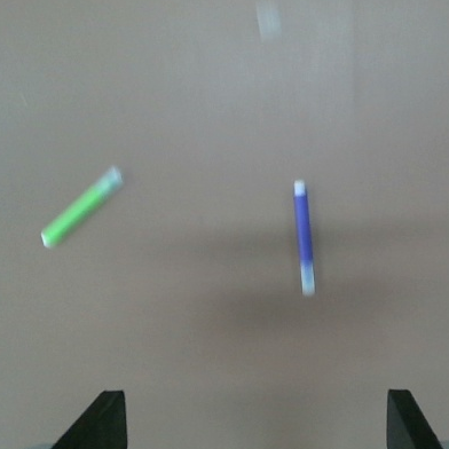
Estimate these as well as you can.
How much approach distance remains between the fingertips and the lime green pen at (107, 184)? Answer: 0.383 meters
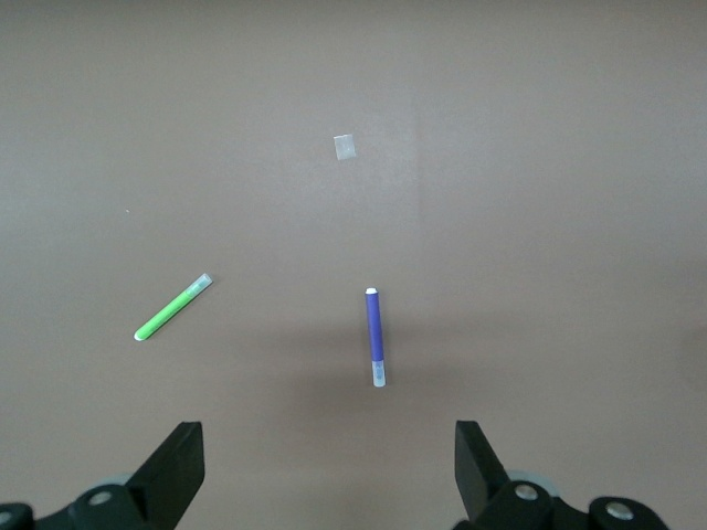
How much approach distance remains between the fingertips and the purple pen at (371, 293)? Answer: 0.397 meters
